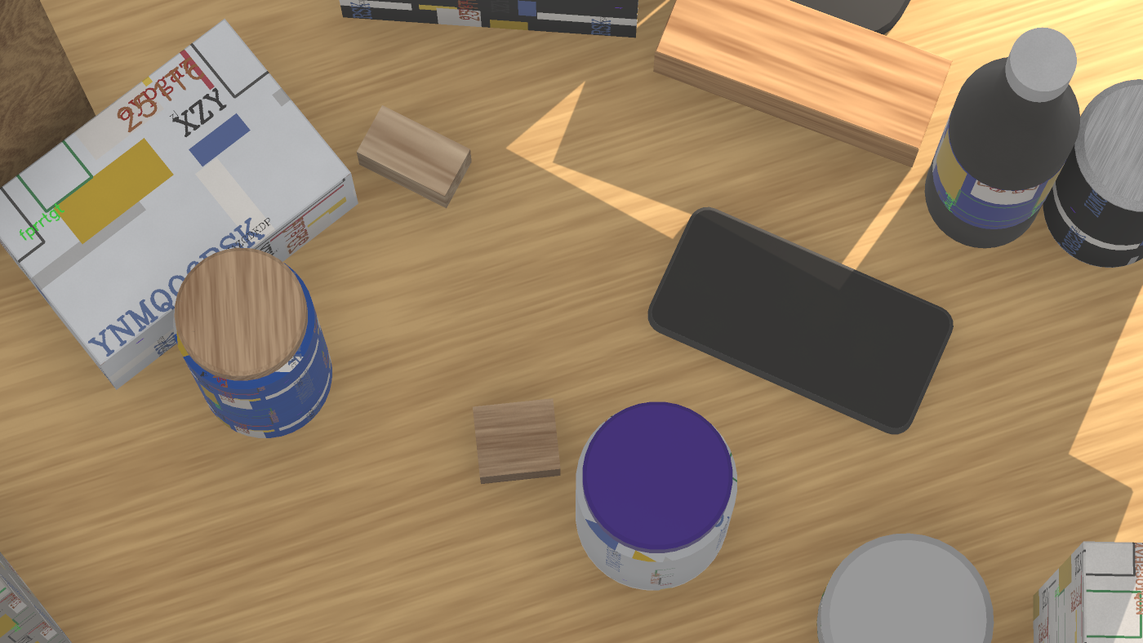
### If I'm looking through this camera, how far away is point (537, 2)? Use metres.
1.73 metres.

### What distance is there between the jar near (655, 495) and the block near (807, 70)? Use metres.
0.26 metres.

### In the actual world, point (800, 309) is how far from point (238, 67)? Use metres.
0.31 metres.

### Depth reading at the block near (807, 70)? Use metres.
1.74 metres.

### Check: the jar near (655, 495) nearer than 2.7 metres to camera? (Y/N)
Y.

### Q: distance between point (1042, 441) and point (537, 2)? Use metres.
0.34 metres.

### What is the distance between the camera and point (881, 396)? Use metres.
1.73 metres.

